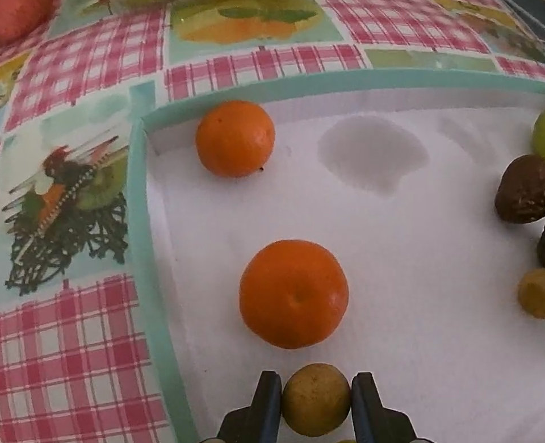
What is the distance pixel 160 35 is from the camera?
0.721ft

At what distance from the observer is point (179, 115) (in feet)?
0.52

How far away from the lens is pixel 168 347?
11.7 centimetres

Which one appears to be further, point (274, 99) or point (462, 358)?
point (274, 99)

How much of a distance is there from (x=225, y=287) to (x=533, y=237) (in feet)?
0.55

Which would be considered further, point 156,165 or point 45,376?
point 156,165

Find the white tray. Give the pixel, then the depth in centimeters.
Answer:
[448,209], 16.1 centimeters

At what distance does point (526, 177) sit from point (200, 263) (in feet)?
0.55

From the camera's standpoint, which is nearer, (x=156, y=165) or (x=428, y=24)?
(x=156, y=165)

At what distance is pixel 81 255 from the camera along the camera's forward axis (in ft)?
0.50

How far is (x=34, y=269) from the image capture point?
0.490 feet

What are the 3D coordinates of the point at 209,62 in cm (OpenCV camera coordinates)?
(-4.1, -10.1, 20.2)

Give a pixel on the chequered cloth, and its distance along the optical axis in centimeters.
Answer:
(67, 344), 13.4 centimeters

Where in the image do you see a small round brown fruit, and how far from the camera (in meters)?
(316, 399), 0.100 meters

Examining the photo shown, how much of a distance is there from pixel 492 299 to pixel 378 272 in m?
0.06

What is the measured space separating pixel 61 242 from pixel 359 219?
0.15 meters

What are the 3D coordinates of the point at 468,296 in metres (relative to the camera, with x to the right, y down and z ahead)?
(0.091, 0.032, 0.141)

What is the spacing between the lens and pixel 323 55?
8.08 inches

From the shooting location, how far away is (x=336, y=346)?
0.435 ft

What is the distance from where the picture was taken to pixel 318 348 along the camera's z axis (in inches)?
5.22
